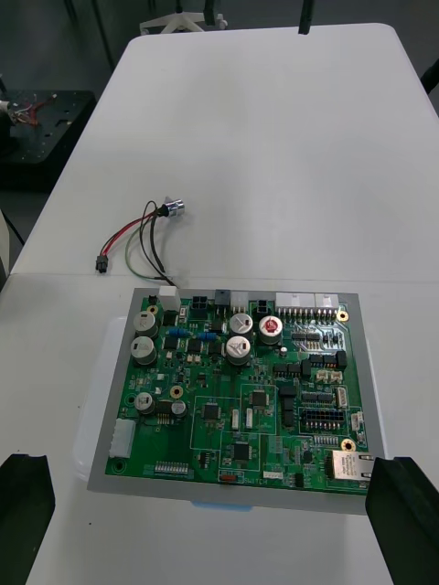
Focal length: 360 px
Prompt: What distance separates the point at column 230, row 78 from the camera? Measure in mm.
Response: 851 mm.

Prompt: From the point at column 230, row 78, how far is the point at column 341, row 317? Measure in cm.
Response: 77.8 cm.

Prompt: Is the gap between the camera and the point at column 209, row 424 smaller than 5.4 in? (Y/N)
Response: N.

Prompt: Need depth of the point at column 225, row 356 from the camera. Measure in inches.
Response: 11.0 in.

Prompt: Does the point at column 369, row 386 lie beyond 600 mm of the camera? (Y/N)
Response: N.

